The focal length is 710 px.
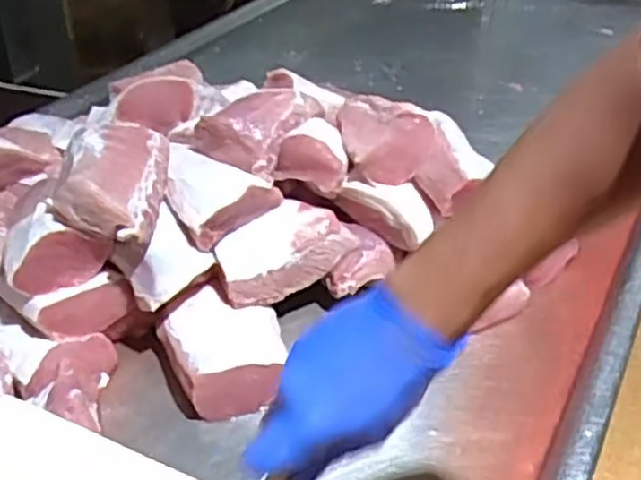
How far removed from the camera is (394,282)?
429mm

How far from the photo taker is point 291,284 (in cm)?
88.2

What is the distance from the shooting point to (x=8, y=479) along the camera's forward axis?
510mm

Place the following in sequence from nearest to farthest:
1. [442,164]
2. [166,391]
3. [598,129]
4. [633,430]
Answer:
[598,129]
[166,391]
[442,164]
[633,430]

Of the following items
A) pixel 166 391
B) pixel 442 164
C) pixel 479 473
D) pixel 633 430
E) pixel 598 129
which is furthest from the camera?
pixel 633 430

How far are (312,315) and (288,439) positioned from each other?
508 millimetres

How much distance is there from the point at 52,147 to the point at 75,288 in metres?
0.45

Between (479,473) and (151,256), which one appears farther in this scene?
(151,256)

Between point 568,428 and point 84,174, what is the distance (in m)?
0.57

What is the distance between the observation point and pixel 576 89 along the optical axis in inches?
16.40

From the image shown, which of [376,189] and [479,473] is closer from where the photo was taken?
[479,473]

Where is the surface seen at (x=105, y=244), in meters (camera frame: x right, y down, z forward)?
(-0.244, 0.006, 0.796)

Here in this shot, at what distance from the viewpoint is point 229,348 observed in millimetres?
800

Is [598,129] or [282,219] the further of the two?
[282,219]

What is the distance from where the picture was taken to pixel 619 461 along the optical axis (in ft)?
5.66

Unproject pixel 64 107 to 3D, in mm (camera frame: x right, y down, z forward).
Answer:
(-549, -284, 1508)

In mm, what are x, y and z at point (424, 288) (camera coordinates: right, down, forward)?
(61, 29, 421)

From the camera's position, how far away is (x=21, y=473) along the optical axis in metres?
0.51

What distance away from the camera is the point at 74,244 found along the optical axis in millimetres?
787

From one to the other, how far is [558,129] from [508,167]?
0.114 feet

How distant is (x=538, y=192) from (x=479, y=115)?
1025mm

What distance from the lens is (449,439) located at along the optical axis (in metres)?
0.75

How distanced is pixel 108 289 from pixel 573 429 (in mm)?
531
